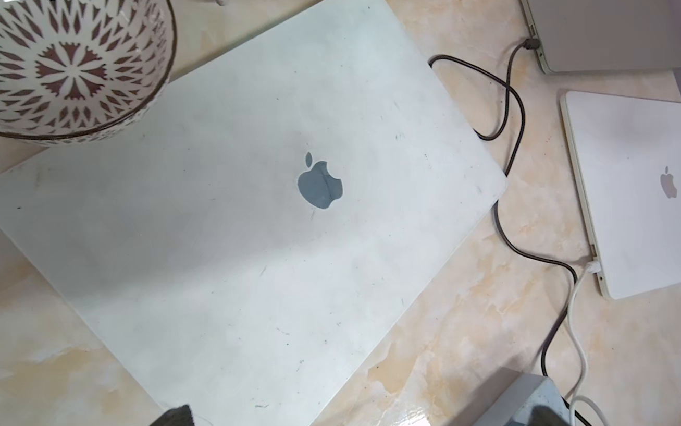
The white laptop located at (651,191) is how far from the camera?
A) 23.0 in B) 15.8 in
B

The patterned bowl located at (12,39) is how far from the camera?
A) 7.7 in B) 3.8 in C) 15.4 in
A

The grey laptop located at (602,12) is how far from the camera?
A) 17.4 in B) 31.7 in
A

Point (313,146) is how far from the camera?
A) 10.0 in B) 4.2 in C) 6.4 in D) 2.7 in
A

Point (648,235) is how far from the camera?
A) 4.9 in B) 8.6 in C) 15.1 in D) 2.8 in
C

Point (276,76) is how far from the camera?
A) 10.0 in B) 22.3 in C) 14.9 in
A

